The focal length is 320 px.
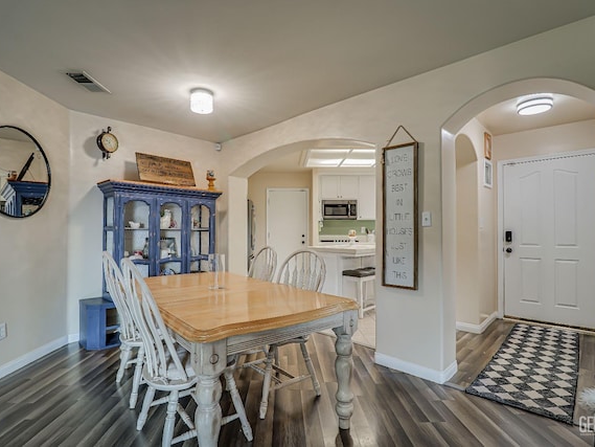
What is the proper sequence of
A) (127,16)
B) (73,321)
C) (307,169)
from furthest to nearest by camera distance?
(307,169) → (73,321) → (127,16)

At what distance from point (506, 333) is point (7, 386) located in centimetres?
469

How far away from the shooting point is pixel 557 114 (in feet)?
11.7

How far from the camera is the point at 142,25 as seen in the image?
6.21ft

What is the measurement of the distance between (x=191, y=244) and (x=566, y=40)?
383cm

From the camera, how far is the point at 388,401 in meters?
2.19

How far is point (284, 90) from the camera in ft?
9.39

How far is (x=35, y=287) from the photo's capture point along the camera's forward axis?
2840 millimetres

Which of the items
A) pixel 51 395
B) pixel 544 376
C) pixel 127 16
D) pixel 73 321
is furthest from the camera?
pixel 73 321

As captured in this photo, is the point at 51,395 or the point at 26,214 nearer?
the point at 51,395

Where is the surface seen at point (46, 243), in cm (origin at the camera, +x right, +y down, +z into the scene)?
(-242, 19, 298)

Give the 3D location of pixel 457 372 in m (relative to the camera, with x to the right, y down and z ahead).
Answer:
(1.31, 1.22, 2.67)

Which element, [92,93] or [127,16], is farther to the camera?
[92,93]

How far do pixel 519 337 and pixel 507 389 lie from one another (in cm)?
147

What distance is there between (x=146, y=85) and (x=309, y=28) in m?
1.53

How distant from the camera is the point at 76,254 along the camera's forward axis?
334cm

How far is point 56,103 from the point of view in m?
3.10

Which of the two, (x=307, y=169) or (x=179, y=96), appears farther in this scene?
(x=307, y=169)

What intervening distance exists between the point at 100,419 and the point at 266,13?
2.60 metres

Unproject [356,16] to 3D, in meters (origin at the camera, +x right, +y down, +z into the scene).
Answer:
(0.34, -1.20, 1.86)

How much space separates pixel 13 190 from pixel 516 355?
468 centimetres

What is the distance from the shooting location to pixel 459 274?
3.80 metres

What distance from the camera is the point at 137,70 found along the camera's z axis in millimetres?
2428
